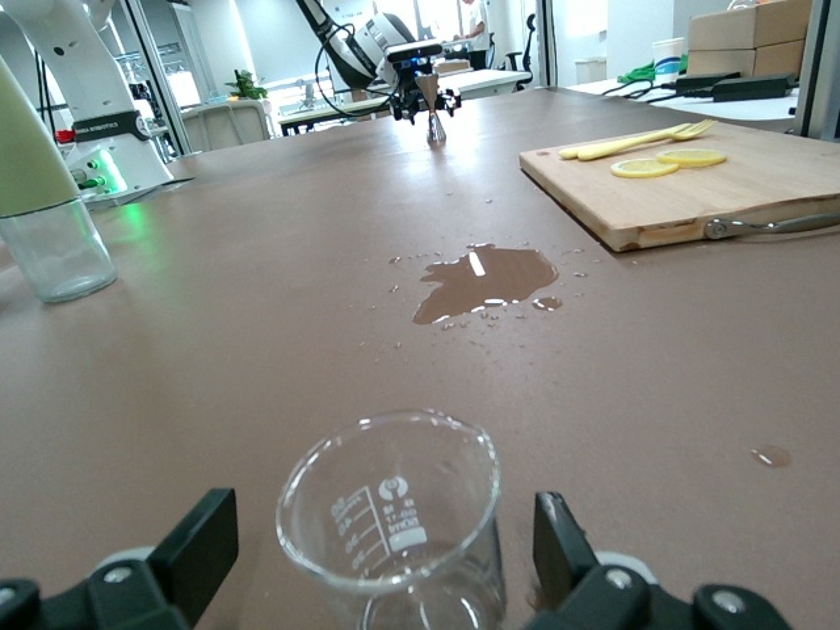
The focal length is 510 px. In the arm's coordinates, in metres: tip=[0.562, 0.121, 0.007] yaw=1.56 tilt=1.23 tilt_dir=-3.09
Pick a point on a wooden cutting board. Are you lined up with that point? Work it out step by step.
Wooden cutting board: at (777, 176)
Where the gripper would land, going straight down: (399, 534)
Offset right in the image: about 0.290 m
Offset up in the image: about 0.273 m
Image right, in the arm's axes = (cos(yaw), sin(yaw)) = (cos(1.56), sin(1.56)) = (0.011, 1.000)
Image up, in the arm's axes = (-sin(yaw), cos(yaw)) = (-1.000, 0.011)
Move = offset right * image right + offset up * image up = 0.290 * (0.011, 1.000) + 0.273 * (-1.000, 0.011) = (-0.270, 0.293) m
New position = tip + move = (0.562, 0.121) + (-0.270, 0.293) = (0.292, 0.414) m
Length of the move = sqrt((-0.270)^2 + 0.293^2) = 0.398 m
Lined up (within 0.02 m)? 0.398 >= 0.02, so no
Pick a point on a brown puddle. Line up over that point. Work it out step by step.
Brown puddle: at (491, 276)
Where the gripper would land, going straight down: (399, 534)
Offset right in the image: about 0.058 m
Offset up in the image: about 0.208 m
Image right, in the arm's axes = (cos(yaw), sin(yaw)) = (cos(1.56), sin(1.56)) = (0.011, 1.000)
Image up, in the arm's axes = (-sin(yaw), cos(yaw)) = (-1.000, 0.011)
Move = offset right * image right + offset up * image up = 0.058 * (0.011, 1.000) + 0.208 * (-1.000, 0.011) = (-0.207, 0.060) m
New position = tip + move = (0.562, 0.121) + (-0.207, 0.060) = (0.355, 0.181) m
Length of the move = sqrt((-0.207)^2 + 0.060^2) = 0.216 m
Lined up to begin with (within 0.02 m)? 0.216 >= 0.02, so no
